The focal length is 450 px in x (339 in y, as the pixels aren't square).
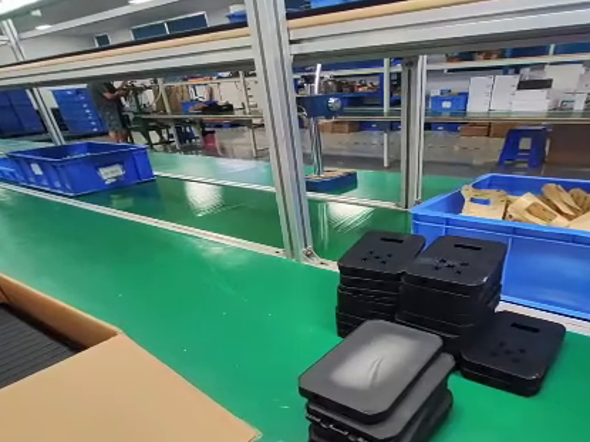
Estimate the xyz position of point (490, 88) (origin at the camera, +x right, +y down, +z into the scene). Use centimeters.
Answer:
(172.3, -150.5, 397.7)

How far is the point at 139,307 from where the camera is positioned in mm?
792

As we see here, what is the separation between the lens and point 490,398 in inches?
17.47

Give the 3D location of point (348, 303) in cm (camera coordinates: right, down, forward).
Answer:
(7.1, 14.5, 55.5)

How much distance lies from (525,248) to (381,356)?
0.335 meters

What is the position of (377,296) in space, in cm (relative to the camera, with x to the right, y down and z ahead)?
(10.3, 12.6, 53.1)

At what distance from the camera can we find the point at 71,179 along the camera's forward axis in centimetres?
171.6

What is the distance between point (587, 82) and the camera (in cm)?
349.9

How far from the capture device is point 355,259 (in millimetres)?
552

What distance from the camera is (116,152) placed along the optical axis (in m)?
1.740

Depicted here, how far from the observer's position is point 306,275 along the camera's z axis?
79.9cm

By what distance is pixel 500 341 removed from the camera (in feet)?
1.591

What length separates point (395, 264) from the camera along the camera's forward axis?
1.745 feet
